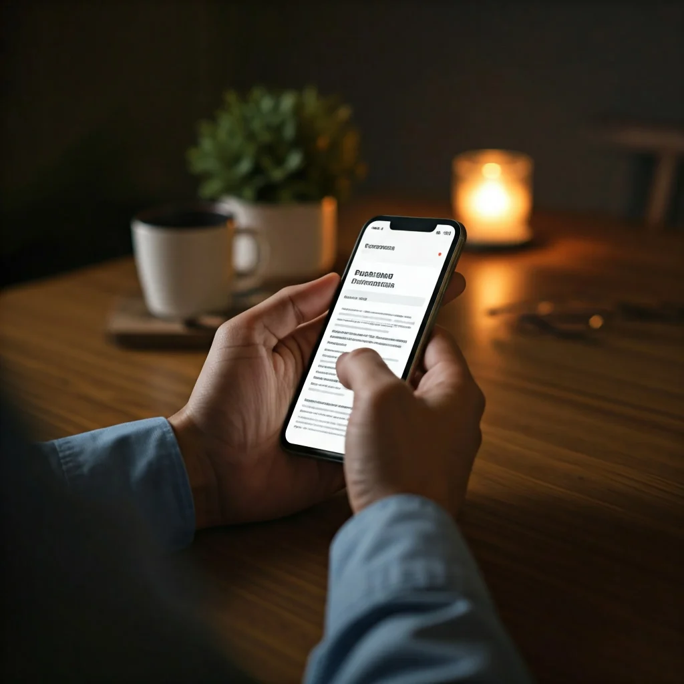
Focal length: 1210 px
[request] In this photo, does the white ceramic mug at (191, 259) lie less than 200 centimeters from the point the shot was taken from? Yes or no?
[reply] yes
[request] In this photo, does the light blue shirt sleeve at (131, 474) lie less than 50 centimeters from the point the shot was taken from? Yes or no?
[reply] no
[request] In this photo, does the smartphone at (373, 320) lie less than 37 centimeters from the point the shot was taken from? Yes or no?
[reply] no
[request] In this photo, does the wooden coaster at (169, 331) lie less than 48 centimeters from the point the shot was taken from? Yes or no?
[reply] no
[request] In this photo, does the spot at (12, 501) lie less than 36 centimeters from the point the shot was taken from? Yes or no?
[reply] no
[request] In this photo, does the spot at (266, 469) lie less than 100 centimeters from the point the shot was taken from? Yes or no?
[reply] yes
